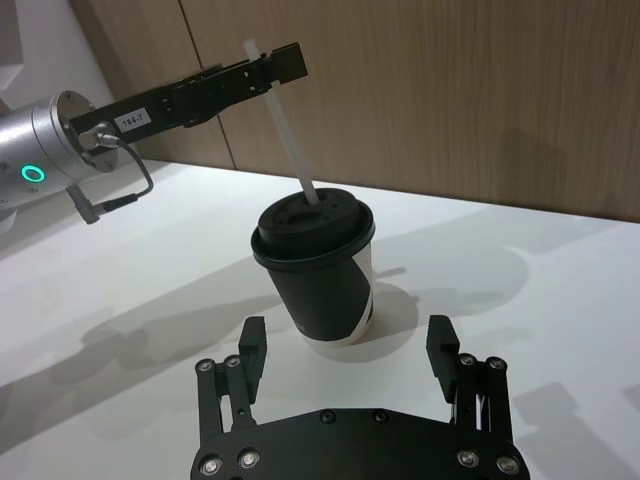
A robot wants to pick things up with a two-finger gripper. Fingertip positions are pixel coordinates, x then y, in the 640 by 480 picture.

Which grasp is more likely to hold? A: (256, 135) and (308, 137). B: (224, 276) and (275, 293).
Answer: A

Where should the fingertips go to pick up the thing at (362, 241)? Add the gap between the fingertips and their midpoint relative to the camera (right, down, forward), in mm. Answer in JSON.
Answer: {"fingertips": [[267, 131], [338, 151]], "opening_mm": 90, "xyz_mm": [-15, -63, 247]}

